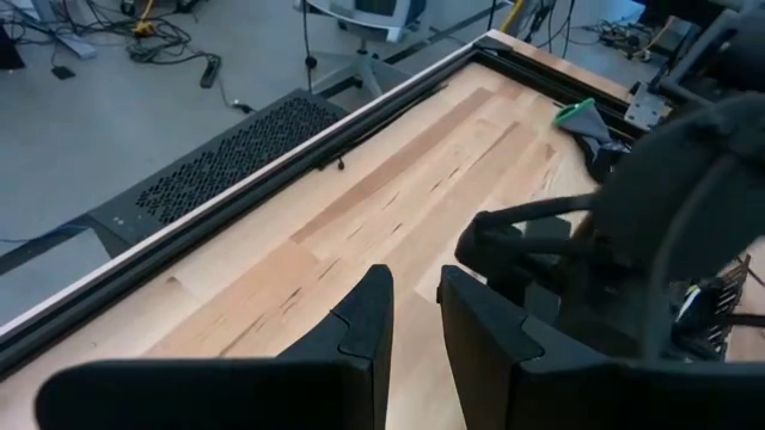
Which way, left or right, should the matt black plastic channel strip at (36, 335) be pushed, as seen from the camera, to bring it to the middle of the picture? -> right
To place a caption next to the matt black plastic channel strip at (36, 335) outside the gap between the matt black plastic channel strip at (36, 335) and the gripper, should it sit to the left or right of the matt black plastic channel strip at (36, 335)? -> left
